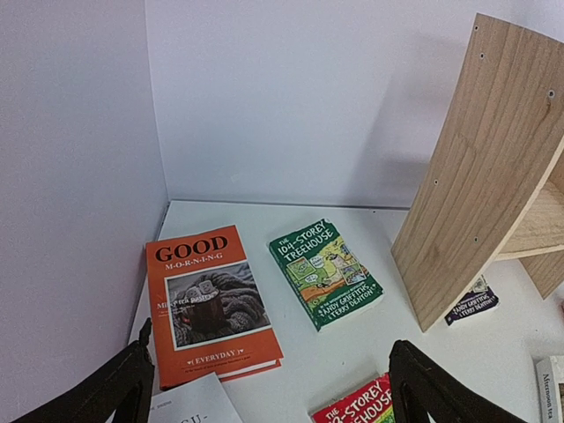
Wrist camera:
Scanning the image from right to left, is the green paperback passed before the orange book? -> yes
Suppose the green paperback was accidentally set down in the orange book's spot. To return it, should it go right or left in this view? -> right
